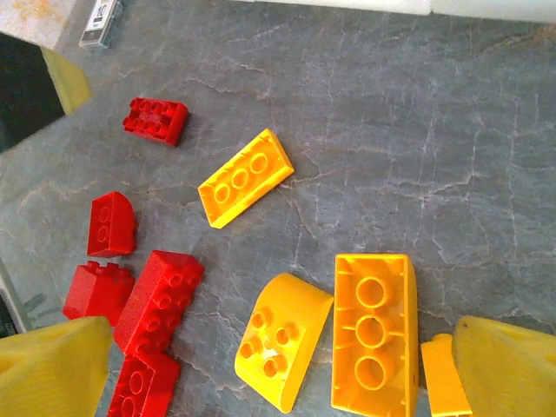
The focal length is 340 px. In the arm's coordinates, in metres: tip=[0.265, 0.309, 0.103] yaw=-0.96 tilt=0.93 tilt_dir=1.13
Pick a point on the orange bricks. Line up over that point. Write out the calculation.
Orange bricks: pixel (373, 334)
Where the gripper would land: (364, 327)
Gap right in the image ≈ 0.003 m
Gap up in the image ≈ -0.003 m
Image right, in the arm's axes = (cos(yaw), sin(yaw)) = (cos(-0.96), sin(-0.96)) = (0.574, -0.819)
Image up, in the arm's axes = (-sin(yaw), cos(yaw)) = (0.819, 0.574)
Move = gap right × image right + gap up × image up = 0.003 × (0.574, -0.819) + (-0.003) × (0.819, 0.574) = (-0.001, -0.004) m
Goal = tip + move = (0.265, 0.309) + (-0.001, -0.004) = (0.264, 0.305) m
Length of the move = √((-0.001)² + (-0.004)²) = 0.004 m
Already lined up (within 0.02 m)? 0.004 < 0.02, so yes
